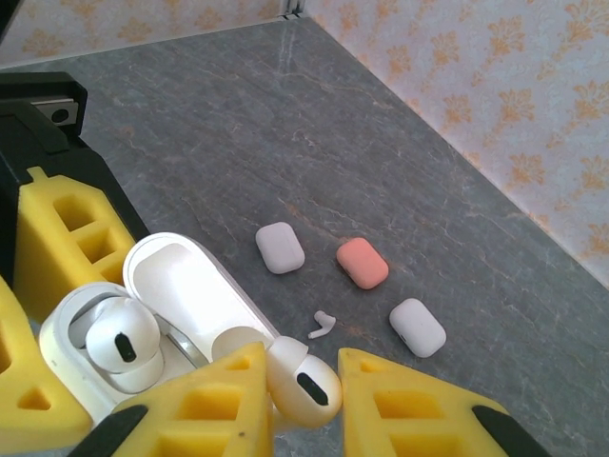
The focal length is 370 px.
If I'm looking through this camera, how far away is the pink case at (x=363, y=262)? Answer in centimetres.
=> About 42.1cm.
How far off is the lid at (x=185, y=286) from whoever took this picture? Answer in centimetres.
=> About 9.9cm.
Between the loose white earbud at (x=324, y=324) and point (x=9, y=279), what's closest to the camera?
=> Point (x=9, y=279).
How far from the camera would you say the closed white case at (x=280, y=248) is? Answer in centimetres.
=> About 40.9cm.
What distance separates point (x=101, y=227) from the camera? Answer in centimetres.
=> About 11.0cm.
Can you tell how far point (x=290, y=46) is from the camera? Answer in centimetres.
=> About 67.5cm.
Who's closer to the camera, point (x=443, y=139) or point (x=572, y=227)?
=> Point (x=572, y=227).
